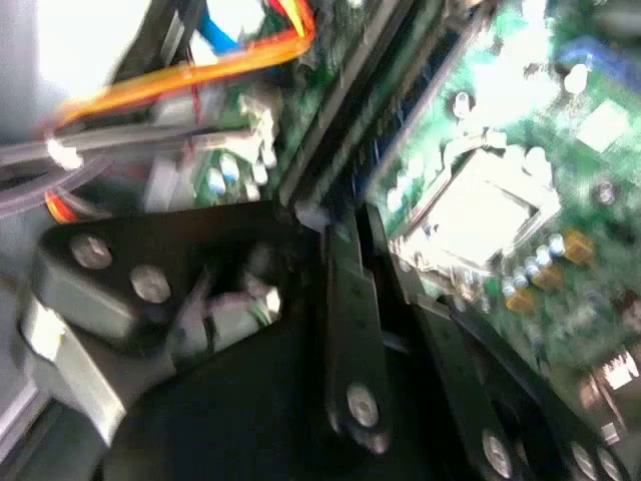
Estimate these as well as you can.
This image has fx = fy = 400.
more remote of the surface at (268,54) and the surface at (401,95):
the surface at (401,95)
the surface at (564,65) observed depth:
14.0 centimetres
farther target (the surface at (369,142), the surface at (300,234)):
the surface at (369,142)
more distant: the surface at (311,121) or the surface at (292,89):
the surface at (311,121)
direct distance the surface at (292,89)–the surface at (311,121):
2.9 centimetres
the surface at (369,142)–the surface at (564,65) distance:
7.4 centimetres
